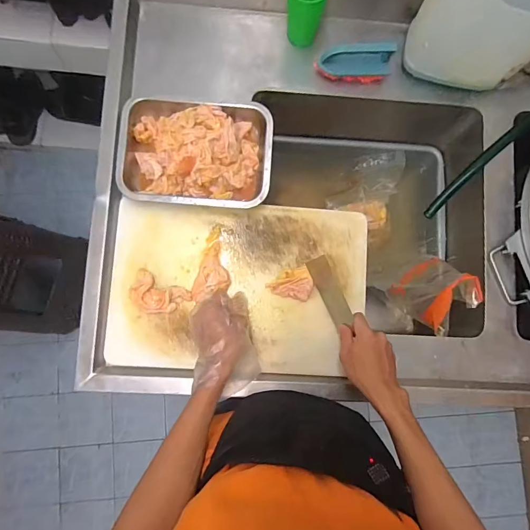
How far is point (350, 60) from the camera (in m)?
0.656
